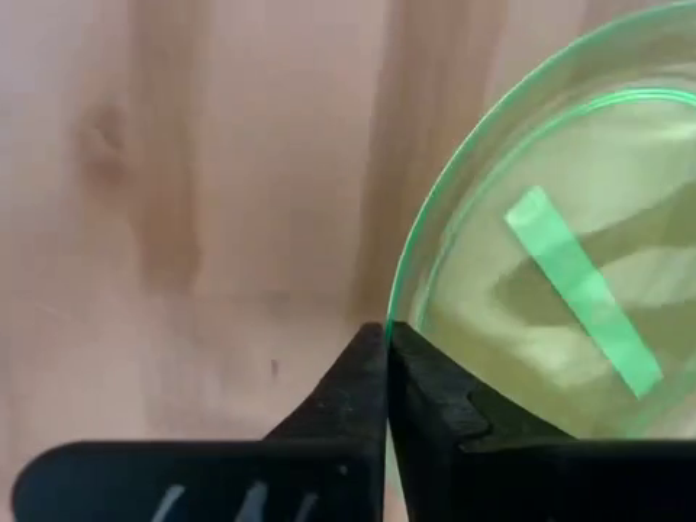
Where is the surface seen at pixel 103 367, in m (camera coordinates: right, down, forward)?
(-0.054, 0.023, 0.102)

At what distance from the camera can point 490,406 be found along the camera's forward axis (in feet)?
0.217

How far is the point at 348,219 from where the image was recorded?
0.109m

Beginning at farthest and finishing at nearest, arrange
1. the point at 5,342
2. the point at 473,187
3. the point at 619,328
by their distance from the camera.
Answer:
the point at 619,328
the point at 473,187
the point at 5,342

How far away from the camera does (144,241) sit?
0.313 ft

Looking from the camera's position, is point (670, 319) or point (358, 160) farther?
point (670, 319)

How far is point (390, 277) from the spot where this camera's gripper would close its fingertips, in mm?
19

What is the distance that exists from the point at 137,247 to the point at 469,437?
73 mm

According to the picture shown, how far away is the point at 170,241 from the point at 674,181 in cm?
13.5

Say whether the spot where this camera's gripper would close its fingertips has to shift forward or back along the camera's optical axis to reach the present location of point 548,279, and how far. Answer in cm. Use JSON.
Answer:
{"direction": "forward", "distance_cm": 2.3}

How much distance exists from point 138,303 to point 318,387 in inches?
1.93

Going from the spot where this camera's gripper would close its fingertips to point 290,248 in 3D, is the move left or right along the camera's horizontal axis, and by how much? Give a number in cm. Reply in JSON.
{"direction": "left", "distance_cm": 2.1}

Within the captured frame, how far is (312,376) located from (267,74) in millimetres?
73

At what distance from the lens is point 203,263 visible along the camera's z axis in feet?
0.331

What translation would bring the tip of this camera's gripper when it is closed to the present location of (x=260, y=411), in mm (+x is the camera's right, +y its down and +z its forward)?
(-31, 18, 10)

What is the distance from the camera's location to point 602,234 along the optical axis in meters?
0.132

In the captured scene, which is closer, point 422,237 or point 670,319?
point 422,237

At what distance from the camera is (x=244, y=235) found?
0.102 m

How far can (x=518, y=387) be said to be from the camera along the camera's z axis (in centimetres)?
14.2

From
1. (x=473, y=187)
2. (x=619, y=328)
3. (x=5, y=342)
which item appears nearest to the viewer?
(x=5, y=342)

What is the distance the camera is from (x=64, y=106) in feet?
0.271

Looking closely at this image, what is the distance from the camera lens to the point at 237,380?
0.114 metres

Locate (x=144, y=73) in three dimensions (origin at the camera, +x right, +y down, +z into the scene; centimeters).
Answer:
(-3.7, -3.4, 8.5)

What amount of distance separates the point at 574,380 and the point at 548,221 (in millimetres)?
55

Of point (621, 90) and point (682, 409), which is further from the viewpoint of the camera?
point (682, 409)

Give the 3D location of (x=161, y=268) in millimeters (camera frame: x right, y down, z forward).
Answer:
(-39, 2, 98)
